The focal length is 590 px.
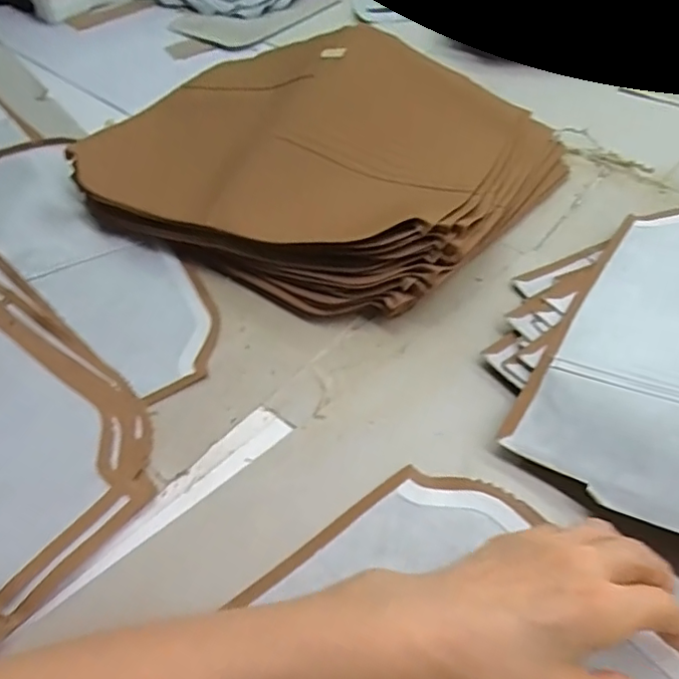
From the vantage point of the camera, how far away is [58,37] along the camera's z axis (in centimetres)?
95.0

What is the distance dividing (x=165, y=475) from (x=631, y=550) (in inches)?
11.09

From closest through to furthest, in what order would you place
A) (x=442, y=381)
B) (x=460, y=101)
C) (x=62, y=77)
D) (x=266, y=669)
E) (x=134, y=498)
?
(x=266, y=669), (x=134, y=498), (x=442, y=381), (x=460, y=101), (x=62, y=77)

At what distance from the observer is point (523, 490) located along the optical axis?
37.0 cm

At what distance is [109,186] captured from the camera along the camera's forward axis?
0.56 m

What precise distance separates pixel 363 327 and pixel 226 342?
112 mm

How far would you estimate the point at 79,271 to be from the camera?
55.5cm

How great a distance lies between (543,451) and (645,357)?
105mm

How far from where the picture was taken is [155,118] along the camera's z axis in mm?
672

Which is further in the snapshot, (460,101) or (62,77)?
(62,77)

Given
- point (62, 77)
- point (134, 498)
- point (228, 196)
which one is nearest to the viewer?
point (134, 498)

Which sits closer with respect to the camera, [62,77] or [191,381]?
[191,381]

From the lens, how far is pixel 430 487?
0.38 m

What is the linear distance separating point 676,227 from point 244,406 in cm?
39.0

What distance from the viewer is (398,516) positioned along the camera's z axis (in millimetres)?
369

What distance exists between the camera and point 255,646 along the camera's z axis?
0.749ft

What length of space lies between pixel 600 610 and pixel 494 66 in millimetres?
676

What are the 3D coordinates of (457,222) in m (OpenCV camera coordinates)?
(0.093, -0.092, 0.462)

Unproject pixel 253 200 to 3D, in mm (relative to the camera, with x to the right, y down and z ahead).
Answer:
(-78, -126, 533)

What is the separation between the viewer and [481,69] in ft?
2.35

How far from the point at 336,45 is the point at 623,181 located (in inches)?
13.20

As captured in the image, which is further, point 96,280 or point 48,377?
point 96,280

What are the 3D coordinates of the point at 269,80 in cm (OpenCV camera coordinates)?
(-7.8, -28.8, 65.7)
